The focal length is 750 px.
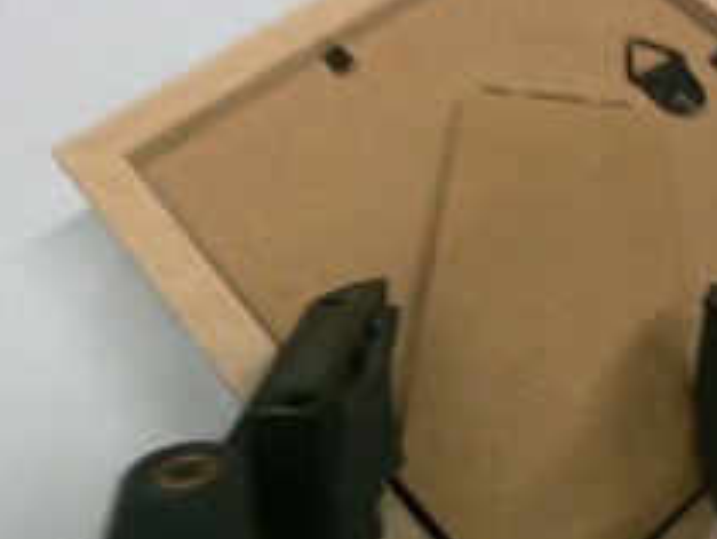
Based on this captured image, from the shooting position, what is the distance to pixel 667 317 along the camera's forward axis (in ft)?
0.34

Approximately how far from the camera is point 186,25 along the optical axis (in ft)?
0.63

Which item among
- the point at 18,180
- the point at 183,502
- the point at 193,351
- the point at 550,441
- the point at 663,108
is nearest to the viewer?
the point at 183,502

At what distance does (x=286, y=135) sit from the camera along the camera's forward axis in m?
0.14

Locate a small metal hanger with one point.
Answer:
(670, 73)

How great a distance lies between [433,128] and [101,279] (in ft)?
0.25

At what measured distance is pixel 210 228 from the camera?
13.0cm

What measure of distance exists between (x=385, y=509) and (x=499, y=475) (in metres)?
0.02

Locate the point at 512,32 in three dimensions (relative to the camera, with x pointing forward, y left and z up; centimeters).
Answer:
(14.3, -3.0, 4.5)

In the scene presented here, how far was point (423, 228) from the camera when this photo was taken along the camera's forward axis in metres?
0.12

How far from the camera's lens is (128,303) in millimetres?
157

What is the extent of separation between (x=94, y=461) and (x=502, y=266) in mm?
83

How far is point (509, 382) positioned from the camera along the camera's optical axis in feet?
0.35

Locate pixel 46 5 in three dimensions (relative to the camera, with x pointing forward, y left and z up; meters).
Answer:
(0.201, 0.075, 0.065)

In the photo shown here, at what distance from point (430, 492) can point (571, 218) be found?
0.164 ft

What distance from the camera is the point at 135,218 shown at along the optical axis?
0.13 metres

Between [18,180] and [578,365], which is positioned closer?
[578,365]

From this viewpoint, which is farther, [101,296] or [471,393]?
[101,296]
